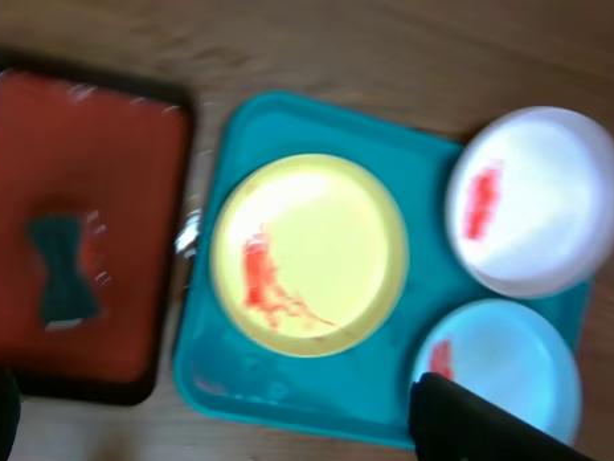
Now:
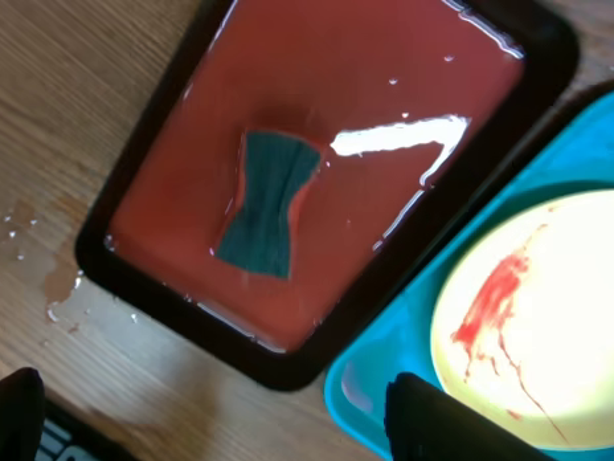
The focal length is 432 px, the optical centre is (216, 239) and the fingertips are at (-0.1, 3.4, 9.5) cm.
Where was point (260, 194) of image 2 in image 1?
[51, 262]
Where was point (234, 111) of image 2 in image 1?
[13, 214]
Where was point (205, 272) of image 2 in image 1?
[45, 342]
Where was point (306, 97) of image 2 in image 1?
[58, 185]
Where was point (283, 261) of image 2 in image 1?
[93, 302]
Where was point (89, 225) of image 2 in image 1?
out of view
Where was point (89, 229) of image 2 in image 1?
out of view
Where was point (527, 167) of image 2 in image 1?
[221, 170]
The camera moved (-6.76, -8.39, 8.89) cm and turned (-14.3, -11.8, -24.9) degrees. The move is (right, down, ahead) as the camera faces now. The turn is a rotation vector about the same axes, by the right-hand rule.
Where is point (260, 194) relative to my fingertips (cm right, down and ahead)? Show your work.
In image 1: (51, 262)
Lens distortion: small
Corrected for the turn = (51, 262) rotated by (14.3, 11.8, 24.9) degrees = (169, 106)
Shift in x = 169 − 260 = -91 px
Pixels from centre = 169 − 216 = -47 px
Depth = (focal length × move right − pixels from centre × move ahead) ÷ shift = (432 × (-6.76) − (-47) × 8.89) ÷ (-91) = (-2920.32 − (-417.83)) ÷ (-91) = -2502.49 ÷ (-91) = 27.5 cm
Right of the camera = (x − centre x) × depth ÷ focal length = (260 − 216) × 27.5 ÷ 432 = 2.8 cm
Down from the camera = (y − centre y) × depth ÷ focal length = (194 − 239) × 27.5 ÷ 432 = -2.9 cm
From the fingertips = (right, down, depth) − fingertips = (2.8, -2.9, 27.5) − (-0.1, 3.4, 9.5) = (2.9, -6.3, 18.0) cm
Between the fingers? no
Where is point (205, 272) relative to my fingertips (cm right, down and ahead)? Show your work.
In image 1: (45, 342)
Lens distortion: small
Corrected for the turn = (45, 342) rotated by (14.3, 11.8, 24.9) degrees = (138, 175)
Shift in y = 175 − 272 = -97 px
Pixels from centre = 175 − 239 = -64 px
Depth = (focal length × move down − pixels from centre × move ahead) ÷ shift = (432 × (-8.39) − (-64) × 8.89) ÷ (-97) = (-3624.48 − (-568.96)) ÷ (-97) = -3055.52 ÷ (-97) = 31.5 cm
Right of the camera = (x − centre x) × depth ÷ focal length = (205 − 216) × 31.5 ÷ 432 = -0.8 cm
Down from the camera = (y − centre y) × depth ÷ focal length = (272 − 239) × 31.5 ÷ 432 = 2.4 cm
From the fingertips = (right, down, depth) − fingertips = (-0.8, 2.4, 31.5) − (-0.1, 3.4, 9.5) = (-0.7, -1.0, 22.0) cm
Between the fingers? no
